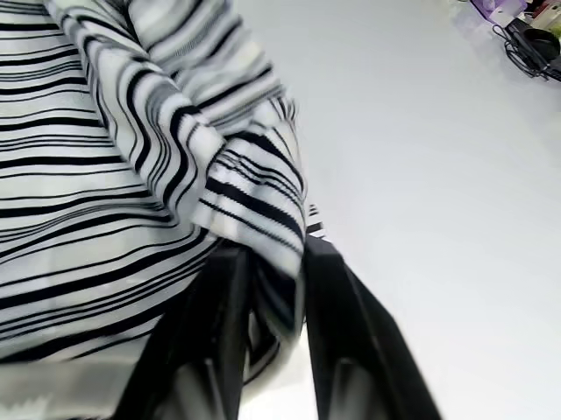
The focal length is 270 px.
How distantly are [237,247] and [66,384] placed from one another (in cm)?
9.2

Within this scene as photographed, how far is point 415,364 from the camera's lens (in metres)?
0.055

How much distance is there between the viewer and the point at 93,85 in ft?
0.440

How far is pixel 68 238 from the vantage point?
0.119 meters

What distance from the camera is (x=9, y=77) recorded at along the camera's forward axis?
5.38 inches

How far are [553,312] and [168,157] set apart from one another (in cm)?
33.9

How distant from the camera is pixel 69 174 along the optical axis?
0.427ft

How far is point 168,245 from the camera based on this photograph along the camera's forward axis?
126 mm

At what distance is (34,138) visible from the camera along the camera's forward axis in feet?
0.423

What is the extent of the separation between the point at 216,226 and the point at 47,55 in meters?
0.159

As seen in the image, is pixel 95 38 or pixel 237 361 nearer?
pixel 237 361

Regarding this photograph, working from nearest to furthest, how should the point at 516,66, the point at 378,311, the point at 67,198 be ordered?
1. the point at 378,311
2. the point at 67,198
3. the point at 516,66

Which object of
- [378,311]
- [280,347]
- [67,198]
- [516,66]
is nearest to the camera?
[378,311]

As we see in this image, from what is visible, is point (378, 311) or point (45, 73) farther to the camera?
point (45, 73)

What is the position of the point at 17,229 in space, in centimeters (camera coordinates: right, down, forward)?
(-11.2, 0.2, 11.2)

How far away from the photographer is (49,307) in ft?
0.353

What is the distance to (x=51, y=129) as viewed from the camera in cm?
13.3

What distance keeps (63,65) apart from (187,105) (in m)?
0.098

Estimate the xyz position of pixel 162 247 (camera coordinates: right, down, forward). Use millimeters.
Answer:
(-55, 11, 126)

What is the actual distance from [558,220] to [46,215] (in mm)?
492

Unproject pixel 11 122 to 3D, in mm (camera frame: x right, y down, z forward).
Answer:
(-132, -50, 128)

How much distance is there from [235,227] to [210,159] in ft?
0.109
